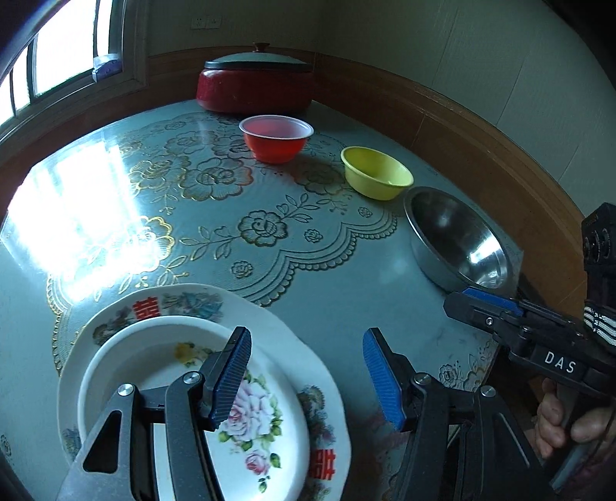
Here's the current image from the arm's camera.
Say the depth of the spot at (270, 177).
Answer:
About 32.2 cm from the camera.
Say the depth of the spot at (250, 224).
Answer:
About 26.0 cm from the camera.
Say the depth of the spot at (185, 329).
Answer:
About 13.5 cm from the camera.
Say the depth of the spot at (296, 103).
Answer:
About 50.0 cm from the camera.
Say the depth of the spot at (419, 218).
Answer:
About 29.1 cm from the camera.
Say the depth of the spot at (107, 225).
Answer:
About 21.7 cm from the camera.
